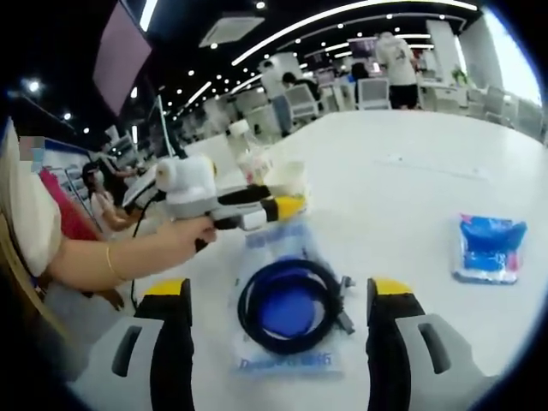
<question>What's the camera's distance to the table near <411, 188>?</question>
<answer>approximately 255 mm</answer>
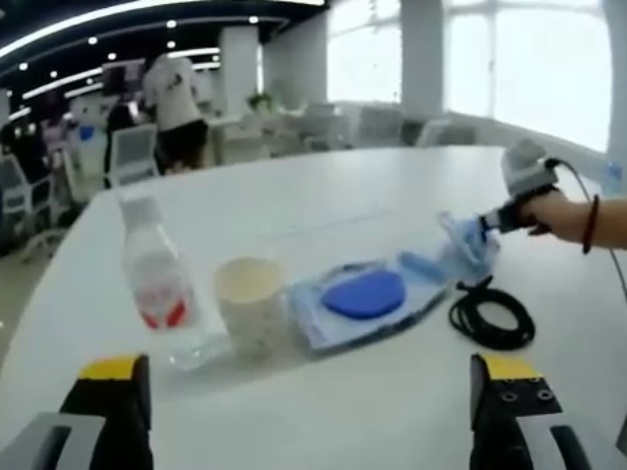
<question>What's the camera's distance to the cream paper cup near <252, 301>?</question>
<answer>approximately 230 mm</answer>
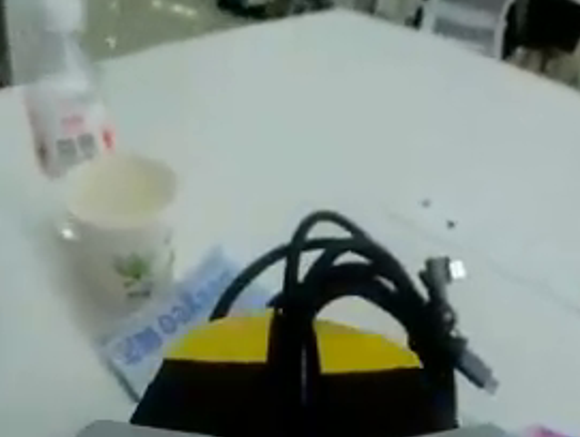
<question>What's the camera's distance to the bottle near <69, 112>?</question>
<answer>approximately 254 mm</answer>
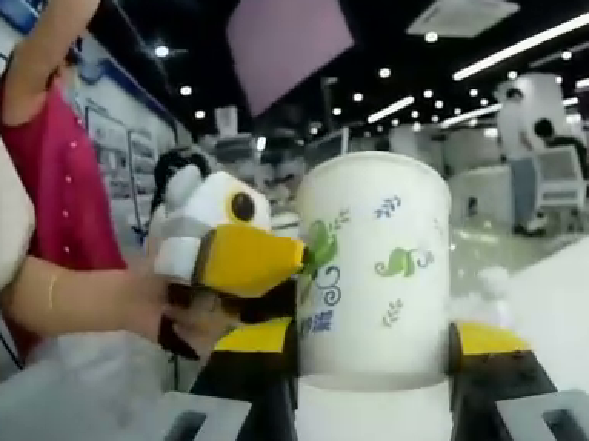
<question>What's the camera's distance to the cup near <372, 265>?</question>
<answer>approximately 100 mm</answer>
